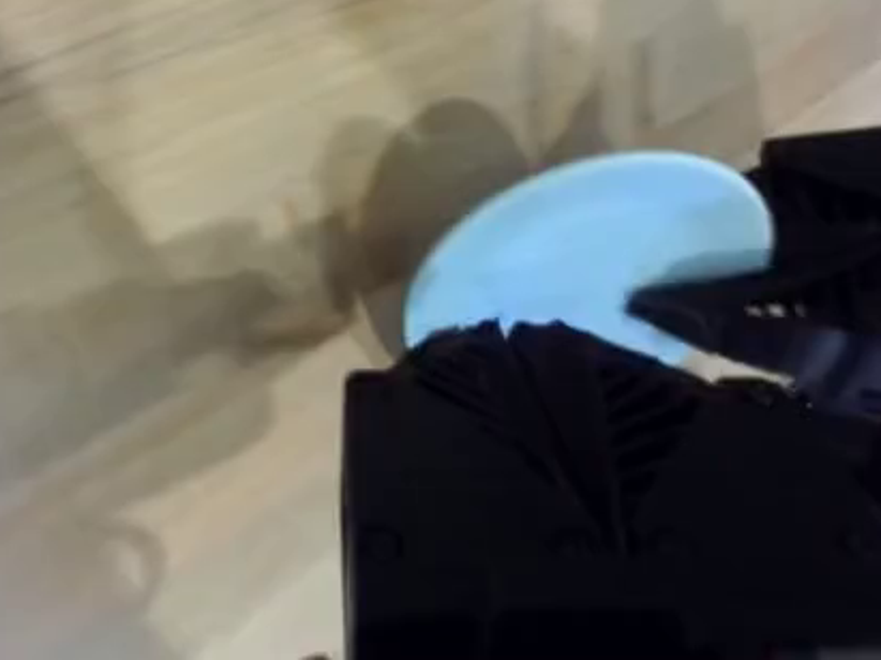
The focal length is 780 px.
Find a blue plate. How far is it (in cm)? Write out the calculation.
Pixel: (624, 221)
Edges: (440, 242), (767, 264)
Span in pixels = √((767 - 440)² + (264 - 242)²) = 328 px
Real span ≈ 10.1 cm
Distance = focal length × real span / span in pixels = 780 × 10.1 / 328 = 24.0 cm
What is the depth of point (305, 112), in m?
0.215
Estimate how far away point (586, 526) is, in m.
0.127
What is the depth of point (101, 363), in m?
0.195
